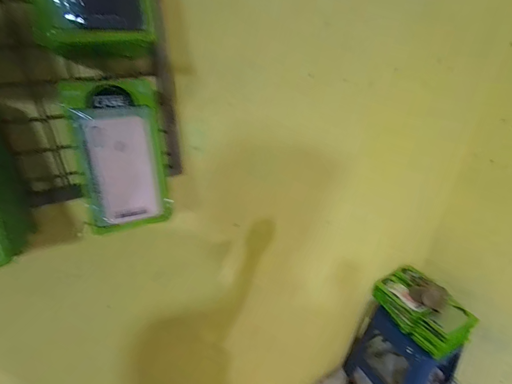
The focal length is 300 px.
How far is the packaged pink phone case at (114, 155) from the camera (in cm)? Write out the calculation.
Edges: (102, 81), (134, 226)
True size ≈ 21.5 cm
Size in the image = √((134 - 102)² + (226 - 81)²) = 148 px
Depth = focal length × true size / size in the image = 300 × 21.5 / 148 = 43.6 cm
